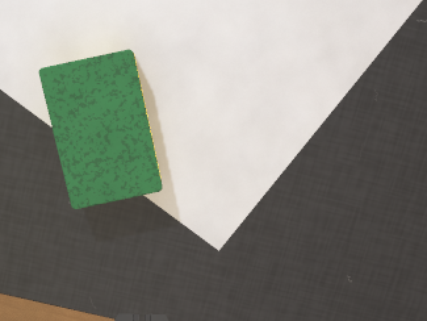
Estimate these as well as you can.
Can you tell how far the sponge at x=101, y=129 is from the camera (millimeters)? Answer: The sponge at x=101, y=129 sits about 336 millimeters away.
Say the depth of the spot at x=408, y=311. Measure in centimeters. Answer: Estimated at 43.4 centimeters.
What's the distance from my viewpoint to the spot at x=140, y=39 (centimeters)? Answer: 35.9 centimeters.
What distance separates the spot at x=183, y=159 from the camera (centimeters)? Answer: Depth: 38.2 centimeters.
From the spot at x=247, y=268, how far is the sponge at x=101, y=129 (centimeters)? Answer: Around 17.0 centimeters.
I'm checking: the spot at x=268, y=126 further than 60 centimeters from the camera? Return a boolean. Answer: false
